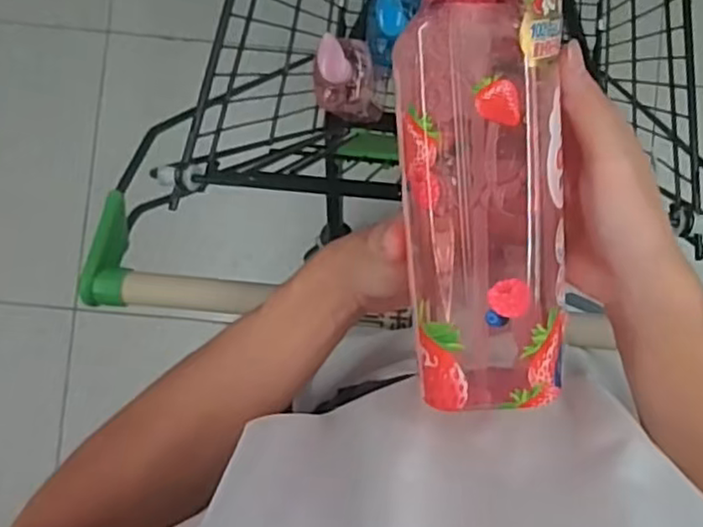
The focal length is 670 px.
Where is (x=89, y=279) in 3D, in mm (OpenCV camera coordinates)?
(-188, 10, 566)

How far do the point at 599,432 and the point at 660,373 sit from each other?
4.6 cm

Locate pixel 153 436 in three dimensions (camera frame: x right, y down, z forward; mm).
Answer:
(-103, 96, 413)

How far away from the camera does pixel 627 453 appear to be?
1.009 feet

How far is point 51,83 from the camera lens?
170.2 cm

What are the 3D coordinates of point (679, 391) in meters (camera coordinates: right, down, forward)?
(0.176, 0.069, 0.333)

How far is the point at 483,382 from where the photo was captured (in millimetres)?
360

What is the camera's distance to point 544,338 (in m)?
0.287

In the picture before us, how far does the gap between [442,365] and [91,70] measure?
5.077 feet

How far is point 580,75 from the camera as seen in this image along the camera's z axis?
0.280 meters

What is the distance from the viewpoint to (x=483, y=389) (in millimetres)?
360

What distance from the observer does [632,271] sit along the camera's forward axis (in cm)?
31.0

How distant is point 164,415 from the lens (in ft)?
1.367

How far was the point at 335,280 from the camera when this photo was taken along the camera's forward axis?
0.408 meters
